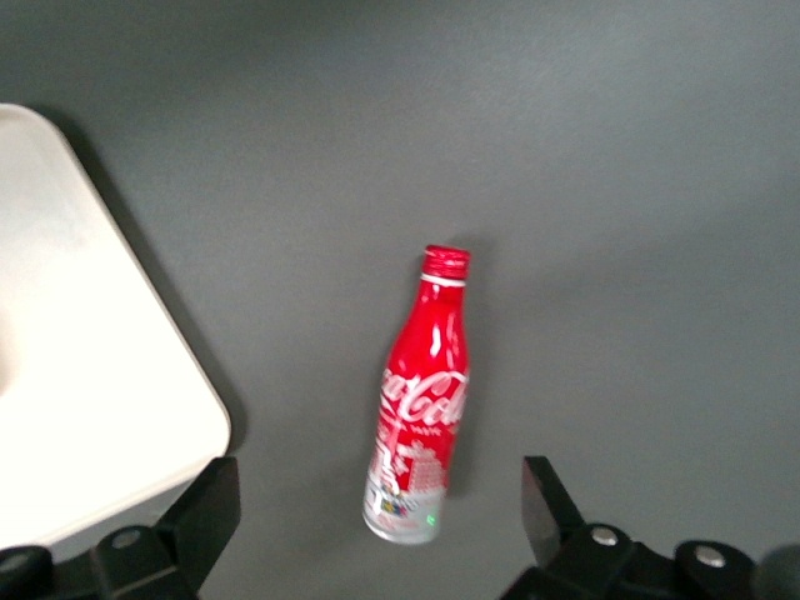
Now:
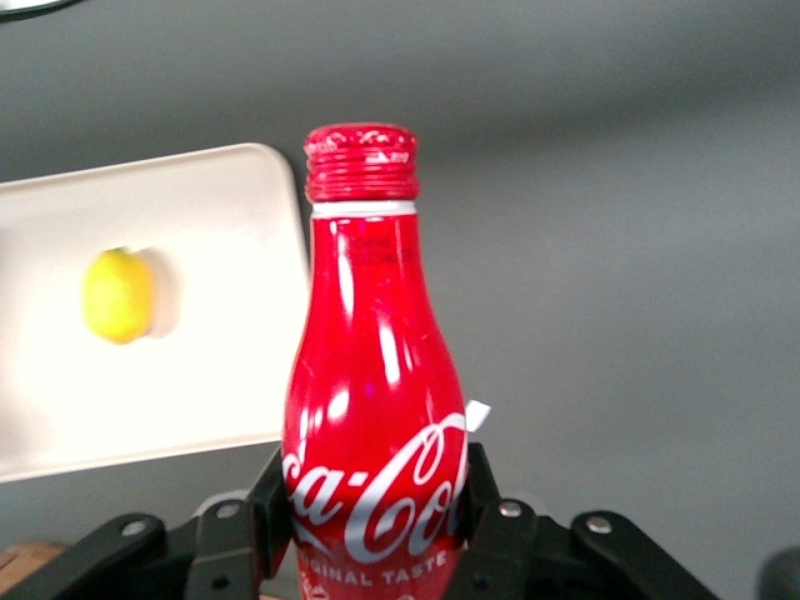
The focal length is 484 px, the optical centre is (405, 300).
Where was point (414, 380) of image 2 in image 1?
moved
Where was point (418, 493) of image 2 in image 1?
moved
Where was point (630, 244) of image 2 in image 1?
[552, 69]
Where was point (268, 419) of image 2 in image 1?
[152, 462]
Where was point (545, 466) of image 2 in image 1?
[533, 412]
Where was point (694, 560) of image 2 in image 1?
[771, 471]
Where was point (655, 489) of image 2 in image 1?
[691, 396]
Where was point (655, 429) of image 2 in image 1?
[667, 316]
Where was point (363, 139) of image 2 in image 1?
moved
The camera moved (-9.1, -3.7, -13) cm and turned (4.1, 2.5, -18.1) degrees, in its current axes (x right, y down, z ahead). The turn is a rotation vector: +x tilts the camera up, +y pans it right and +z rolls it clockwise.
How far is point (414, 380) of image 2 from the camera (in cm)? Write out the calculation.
In image 1: it moved, so can't triangulate
Depth by eye ≈ 11.3 cm
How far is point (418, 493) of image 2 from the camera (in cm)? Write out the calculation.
In image 1: it moved, so can't triangulate
Depth by eye ≈ 11.2 cm
